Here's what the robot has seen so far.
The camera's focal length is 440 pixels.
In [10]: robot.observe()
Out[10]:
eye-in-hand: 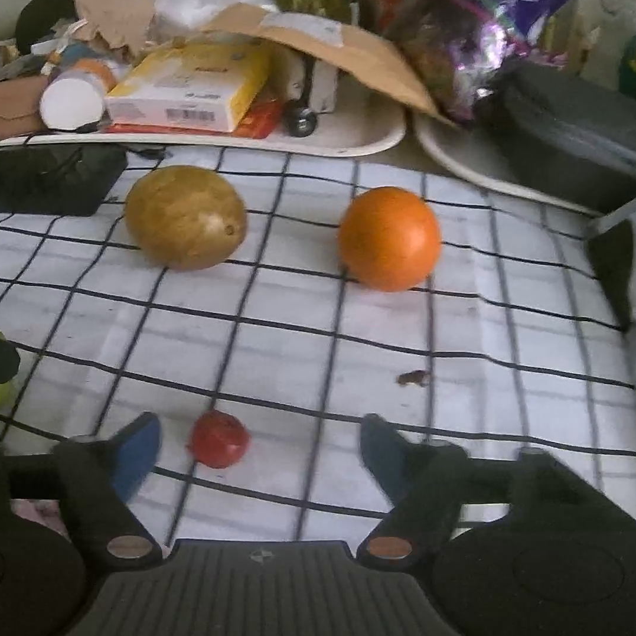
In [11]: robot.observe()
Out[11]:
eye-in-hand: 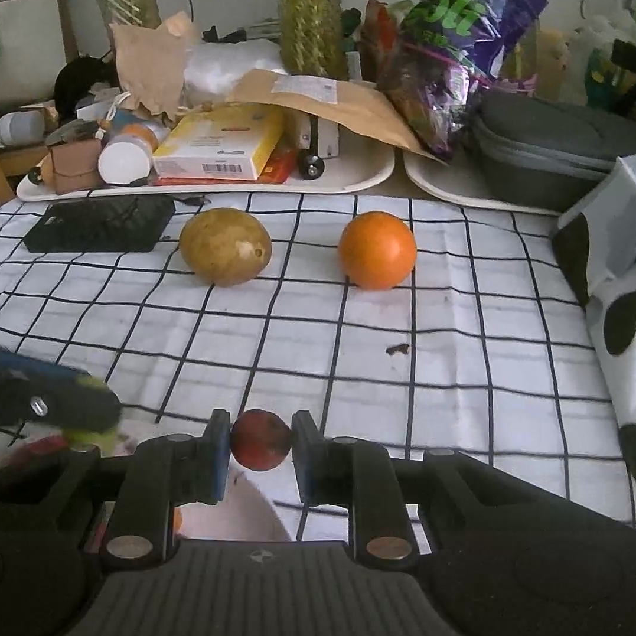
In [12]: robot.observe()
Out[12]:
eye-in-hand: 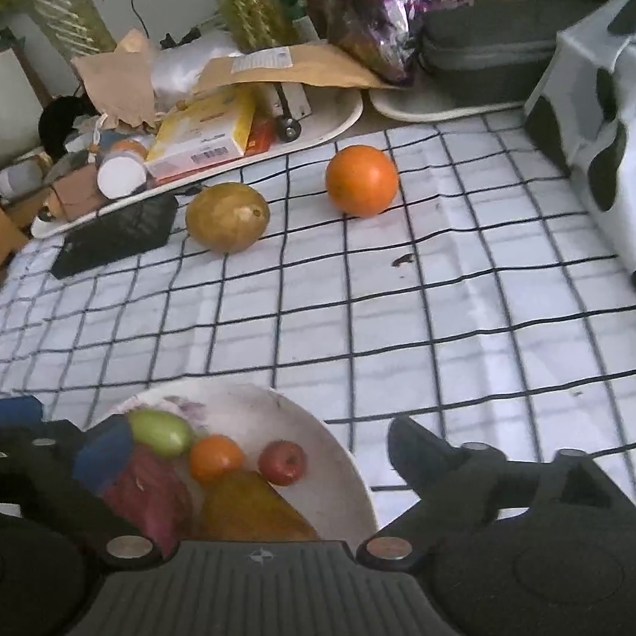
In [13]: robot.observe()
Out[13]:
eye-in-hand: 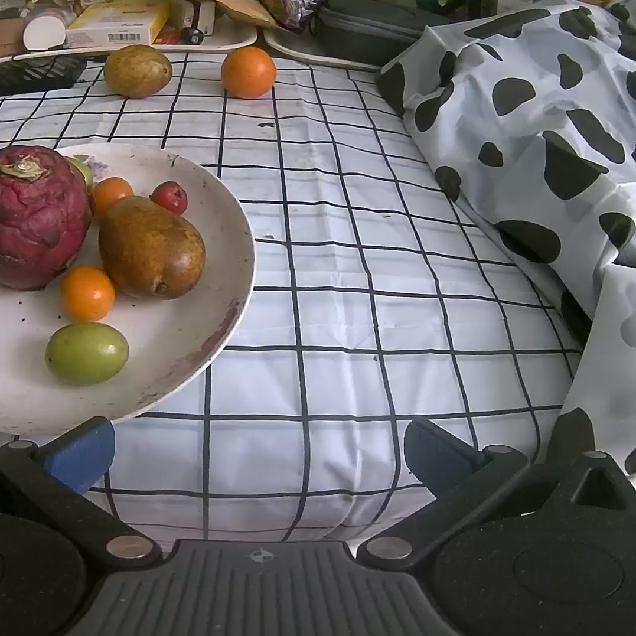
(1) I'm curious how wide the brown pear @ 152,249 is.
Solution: 5.2cm
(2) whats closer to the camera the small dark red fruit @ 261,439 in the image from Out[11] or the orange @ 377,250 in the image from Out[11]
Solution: The small dark red fruit
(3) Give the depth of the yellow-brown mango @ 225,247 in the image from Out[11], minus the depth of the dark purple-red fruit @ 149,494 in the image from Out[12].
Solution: 10.7cm
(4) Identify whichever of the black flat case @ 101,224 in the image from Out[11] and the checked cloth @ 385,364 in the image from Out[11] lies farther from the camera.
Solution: The black flat case
